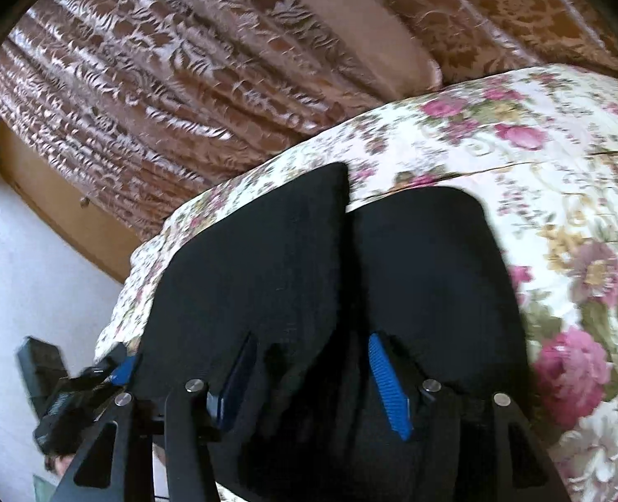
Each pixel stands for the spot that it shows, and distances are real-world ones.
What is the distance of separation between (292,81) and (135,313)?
0.664 metres

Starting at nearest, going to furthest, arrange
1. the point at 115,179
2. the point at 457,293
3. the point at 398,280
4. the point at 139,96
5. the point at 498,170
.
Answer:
the point at 457,293, the point at 398,280, the point at 498,170, the point at 139,96, the point at 115,179

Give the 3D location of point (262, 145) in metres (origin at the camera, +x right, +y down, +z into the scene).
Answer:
(-0.110, -0.252, 0.562)

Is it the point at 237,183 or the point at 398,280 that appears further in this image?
the point at 237,183

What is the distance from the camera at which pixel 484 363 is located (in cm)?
9.2

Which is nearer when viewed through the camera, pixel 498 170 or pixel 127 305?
pixel 498 170

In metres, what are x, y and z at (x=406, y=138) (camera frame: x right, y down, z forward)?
(0.126, -0.150, 0.292)

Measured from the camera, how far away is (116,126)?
505mm

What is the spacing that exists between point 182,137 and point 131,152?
0.207 m

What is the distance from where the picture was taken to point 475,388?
0.285ft

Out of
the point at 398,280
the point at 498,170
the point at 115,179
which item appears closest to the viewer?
the point at 398,280

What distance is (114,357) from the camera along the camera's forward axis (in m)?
0.166

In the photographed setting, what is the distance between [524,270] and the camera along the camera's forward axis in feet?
0.411

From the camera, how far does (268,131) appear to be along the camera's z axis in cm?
52.9

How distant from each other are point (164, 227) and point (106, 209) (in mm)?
302

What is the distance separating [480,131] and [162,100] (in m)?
0.611

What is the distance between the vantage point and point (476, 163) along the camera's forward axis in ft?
0.665

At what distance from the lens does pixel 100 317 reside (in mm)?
1313

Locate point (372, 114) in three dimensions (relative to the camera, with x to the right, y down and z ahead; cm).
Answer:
(11.1, -24.2, 39.0)

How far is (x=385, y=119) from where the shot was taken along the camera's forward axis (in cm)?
35.0

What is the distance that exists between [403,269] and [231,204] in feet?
1.427

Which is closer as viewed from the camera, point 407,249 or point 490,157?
point 407,249

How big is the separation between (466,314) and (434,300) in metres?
0.021
